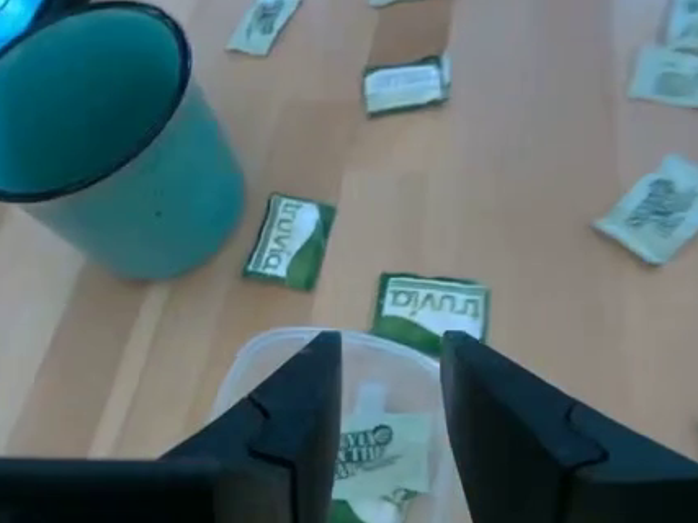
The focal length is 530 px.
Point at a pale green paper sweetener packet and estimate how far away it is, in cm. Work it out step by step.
Position in the image: (675, 200)
Edges: (641, 180), (694, 236)
Span in pixels = √((694 − 641)² + (236 − 180)²) = 77 px
Real span ≈ 3.5 cm
Depth = focal length × real span / span in pixels = 530 × 3.5 / 77 = 24.1 cm
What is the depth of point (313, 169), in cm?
30.0
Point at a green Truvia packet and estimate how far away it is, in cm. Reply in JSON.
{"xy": [286, 255], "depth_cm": 27.6}
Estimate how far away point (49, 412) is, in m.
0.26
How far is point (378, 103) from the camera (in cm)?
31.2
